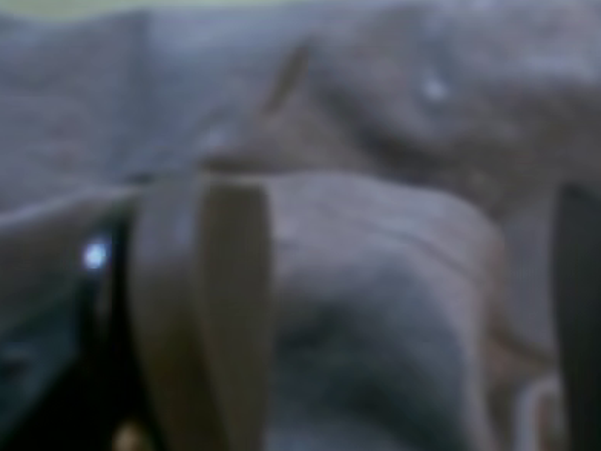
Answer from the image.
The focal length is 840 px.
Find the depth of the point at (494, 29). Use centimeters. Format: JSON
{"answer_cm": 18.0}
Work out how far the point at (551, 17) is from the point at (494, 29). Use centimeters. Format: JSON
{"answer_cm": 1.2}
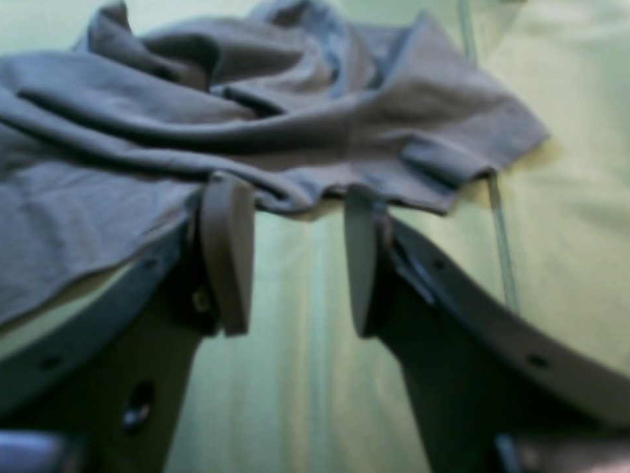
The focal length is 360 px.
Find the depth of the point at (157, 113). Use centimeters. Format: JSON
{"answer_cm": 32.8}
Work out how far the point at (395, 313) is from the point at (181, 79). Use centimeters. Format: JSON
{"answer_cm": 34.7}
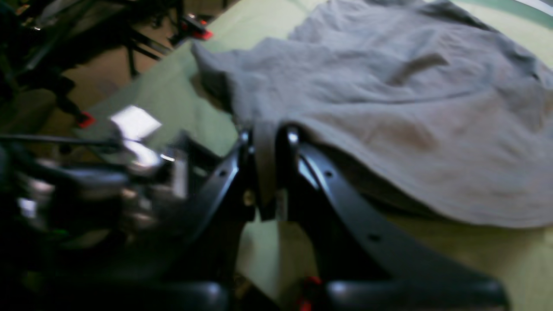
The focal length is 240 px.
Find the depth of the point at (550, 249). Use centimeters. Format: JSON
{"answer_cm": 21.1}
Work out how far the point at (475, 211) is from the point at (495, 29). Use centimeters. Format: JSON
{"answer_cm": 35.2}
